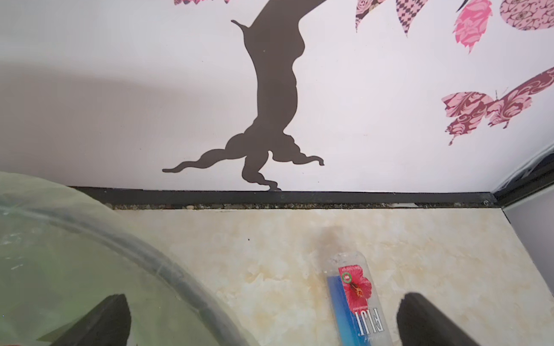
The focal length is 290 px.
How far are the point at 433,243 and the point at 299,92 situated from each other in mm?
379

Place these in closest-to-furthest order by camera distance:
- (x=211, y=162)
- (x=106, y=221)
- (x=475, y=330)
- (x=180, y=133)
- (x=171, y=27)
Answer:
(x=106, y=221) → (x=171, y=27) → (x=180, y=133) → (x=211, y=162) → (x=475, y=330)

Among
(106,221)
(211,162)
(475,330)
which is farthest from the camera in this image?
(475,330)

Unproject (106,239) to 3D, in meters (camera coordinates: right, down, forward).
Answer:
(-0.065, 0.023, 0.108)

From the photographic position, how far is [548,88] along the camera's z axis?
43.7 centimetres

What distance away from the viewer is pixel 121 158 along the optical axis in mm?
372

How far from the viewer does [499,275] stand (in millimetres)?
553

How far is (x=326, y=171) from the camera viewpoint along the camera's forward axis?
1.642 ft

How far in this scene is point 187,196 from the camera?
43.9cm

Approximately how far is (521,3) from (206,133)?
371 millimetres

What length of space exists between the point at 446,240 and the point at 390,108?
0.289 metres

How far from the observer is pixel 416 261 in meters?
0.507

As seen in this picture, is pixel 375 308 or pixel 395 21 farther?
pixel 375 308

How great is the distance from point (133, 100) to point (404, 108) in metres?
0.356

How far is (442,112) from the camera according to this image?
1.446ft

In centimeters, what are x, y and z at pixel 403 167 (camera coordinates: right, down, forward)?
(23.3, -1.3, 54.6)

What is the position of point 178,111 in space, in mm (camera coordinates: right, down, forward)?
(-118, -69, 329)

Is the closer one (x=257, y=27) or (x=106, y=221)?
(x=106, y=221)

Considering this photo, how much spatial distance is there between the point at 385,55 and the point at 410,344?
0.296 meters

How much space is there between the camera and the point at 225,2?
0.236 meters

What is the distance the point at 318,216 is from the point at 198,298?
38.9cm

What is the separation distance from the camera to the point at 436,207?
1.978 feet

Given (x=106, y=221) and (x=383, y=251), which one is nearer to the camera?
(x=106, y=221)
